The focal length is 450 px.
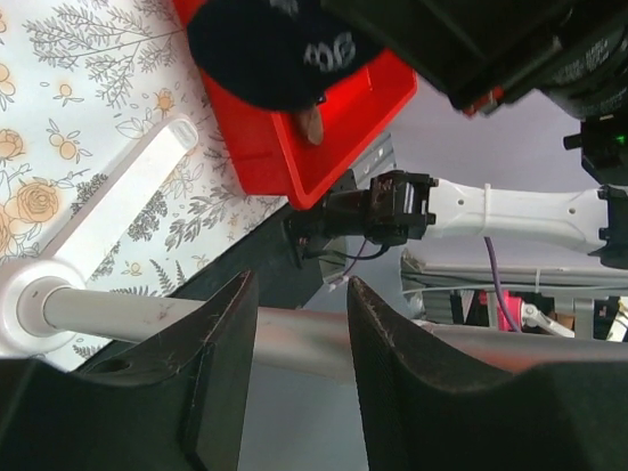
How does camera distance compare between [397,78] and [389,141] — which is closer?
[397,78]

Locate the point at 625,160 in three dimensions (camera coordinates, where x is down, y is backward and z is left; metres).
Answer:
(-0.047, -0.279, -0.194)

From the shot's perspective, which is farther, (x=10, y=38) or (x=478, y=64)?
(x=10, y=38)

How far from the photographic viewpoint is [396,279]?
2.848ft

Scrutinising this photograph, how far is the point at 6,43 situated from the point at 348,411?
24.39 inches

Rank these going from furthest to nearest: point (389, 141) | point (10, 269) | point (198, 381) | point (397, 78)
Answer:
point (389, 141) > point (397, 78) > point (10, 269) > point (198, 381)

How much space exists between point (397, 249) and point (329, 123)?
33.8 cm

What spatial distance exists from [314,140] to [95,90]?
0.279m

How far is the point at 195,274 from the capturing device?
16.28 inches

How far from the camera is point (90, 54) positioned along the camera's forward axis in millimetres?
321

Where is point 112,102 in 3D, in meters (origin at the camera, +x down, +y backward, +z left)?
(-0.103, -0.337, 0.155)

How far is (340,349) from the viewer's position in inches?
6.19

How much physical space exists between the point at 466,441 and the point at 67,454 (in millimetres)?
40

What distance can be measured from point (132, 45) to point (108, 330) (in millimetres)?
247

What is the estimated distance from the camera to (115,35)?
0.339 m

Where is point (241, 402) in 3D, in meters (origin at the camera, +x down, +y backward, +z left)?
(0.044, -0.118, 0.019)

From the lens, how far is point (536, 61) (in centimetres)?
19.3

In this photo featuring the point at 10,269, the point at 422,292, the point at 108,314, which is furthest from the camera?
the point at 422,292

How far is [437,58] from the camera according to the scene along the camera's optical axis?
203mm

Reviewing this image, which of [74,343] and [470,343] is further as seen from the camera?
[74,343]

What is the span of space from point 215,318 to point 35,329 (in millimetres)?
210

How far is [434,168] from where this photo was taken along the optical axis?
0.838 meters

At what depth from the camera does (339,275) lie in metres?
0.655
